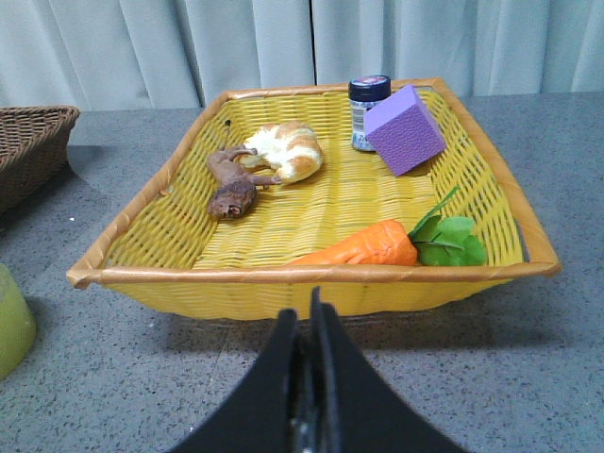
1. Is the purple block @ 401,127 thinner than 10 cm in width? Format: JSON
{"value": true}
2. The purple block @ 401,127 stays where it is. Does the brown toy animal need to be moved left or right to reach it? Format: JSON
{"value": "right"}
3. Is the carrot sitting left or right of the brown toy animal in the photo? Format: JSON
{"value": "right"}
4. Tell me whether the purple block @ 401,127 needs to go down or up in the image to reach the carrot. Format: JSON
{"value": "down"}
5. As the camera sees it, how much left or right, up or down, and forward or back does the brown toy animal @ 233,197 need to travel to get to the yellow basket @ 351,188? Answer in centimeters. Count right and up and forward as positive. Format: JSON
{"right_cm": 11.7, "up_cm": 1.2, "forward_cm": 5.1}
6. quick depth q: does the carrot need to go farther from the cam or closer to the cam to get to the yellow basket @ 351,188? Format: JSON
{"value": "farther"}
